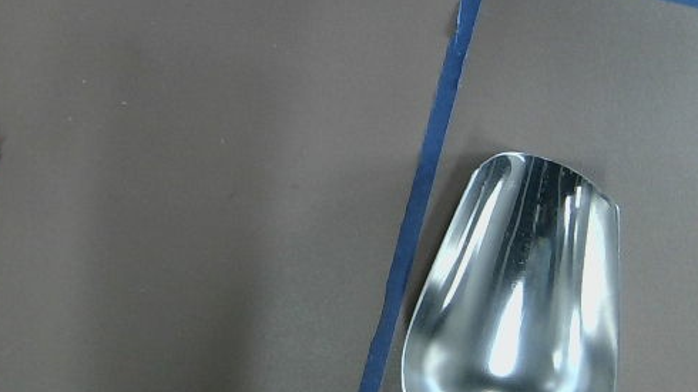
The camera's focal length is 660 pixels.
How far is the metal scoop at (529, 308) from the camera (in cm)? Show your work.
True size ≈ 9.5 cm
Edges: (416, 308), (617, 308)
Apparent size = 617 - 416 = 201 px
Depth = focal length · true size / apparent size = 660 · 9.5 / 201 = 31.2 cm
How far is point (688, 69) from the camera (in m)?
0.323
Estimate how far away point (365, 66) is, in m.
0.330
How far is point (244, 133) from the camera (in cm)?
33.5
